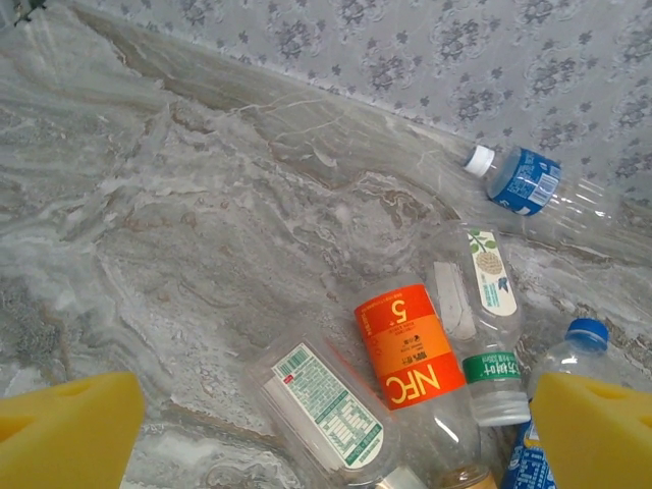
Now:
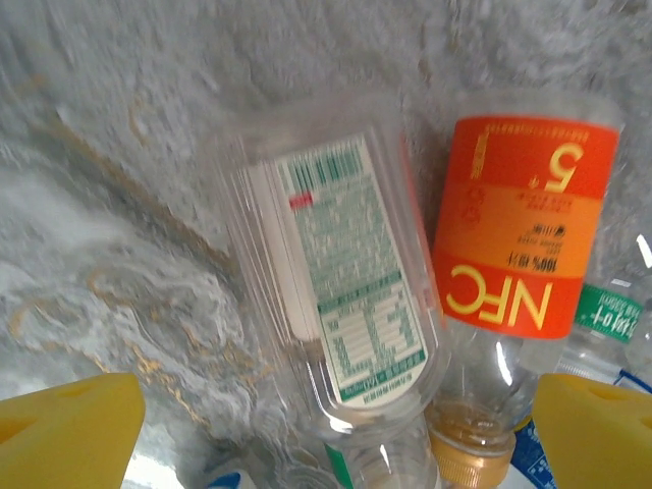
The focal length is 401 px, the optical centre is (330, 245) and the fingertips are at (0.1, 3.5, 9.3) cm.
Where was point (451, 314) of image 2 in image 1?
[397, 406]
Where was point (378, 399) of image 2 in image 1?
[367, 458]
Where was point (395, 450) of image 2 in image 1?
out of view
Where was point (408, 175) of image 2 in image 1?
[331, 349]
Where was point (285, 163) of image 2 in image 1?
[276, 367]
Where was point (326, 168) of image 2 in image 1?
[293, 361]
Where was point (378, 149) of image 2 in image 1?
[311, 344]
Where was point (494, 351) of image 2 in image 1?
[434, 420]
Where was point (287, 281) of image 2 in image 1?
[297, 416]
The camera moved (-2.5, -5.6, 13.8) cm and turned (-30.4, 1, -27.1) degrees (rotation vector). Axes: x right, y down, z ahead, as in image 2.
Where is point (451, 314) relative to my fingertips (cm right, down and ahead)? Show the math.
Match in image 1: (397, 406)
Lens distortion: small
With the camera's turn undone = (397, 406) rotated by (30.4, -1, 27.1) degrees = (359, 202)
Shift in y = 202 − 314 = -112 px
Pixels from centre = 202 − 245 = -43 px
Depth = (focal length × move down − pixels from centre × move ahead) ÷ shift = (401 × (-5.6) − (-43) × 13.8) ÷ (-112) = (-2245.6 − (-593.4)) ÷ (-112) = -1652.2 ÷ (-112) = 14.8 cm
Right of the camera = (x − centre x) × depth ÷ focal length = (451 − 330) × 14.8 ÷ 401 = 4.5 cm
Down from the camera = (y − centre y) × depth ÷ focal length = (314 − 245) × 14.8 ÷ 401 = 2.5 cm
Offset = (right, down, depth) − fingertips = (4.5, 2.5, 14.8) − (0.1, 3.5, 9.3) = (4.4, -1.0, 5.5) cm
Between the fingers? no
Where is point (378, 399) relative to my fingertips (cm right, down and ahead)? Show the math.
Match in image 1: (367, 458)
Lens distortion: small
With the camera's turn undone = (367, 458) rotated by (30.4, -1, 27.1) degrees = (314, 228)
Shift in y = 228 − 399 = -171 px
Pixels from centre = 228 − 245 = -17 px
Depth = (focal length × move down − pixels from centre × move ahead) ÷ shift = (401 × (-5.6) − (-17) × 13.8) ÷ (-171) = (-2245.6 − (-234.6)) ÷ (-171) = -2011 ÷ (-171) = 11.8 cm
Right of the camera = (x − centre x) × depth ÷ focal length = (378 − 330) × 11.8 ÷ 401 = 1.4 cm
Down from the camera = (y − centre y) × depth ÷ focal length = (399 − 245) × 11.8 ÷ 401 = 4.5 cm
Offset = (right, down, depth) − fingertips = (1.4, 4.5, 11.8) − (0.1, 3.5, 9.3) = (1.3, 1.0, 2.5) cm
Between the fingers? no
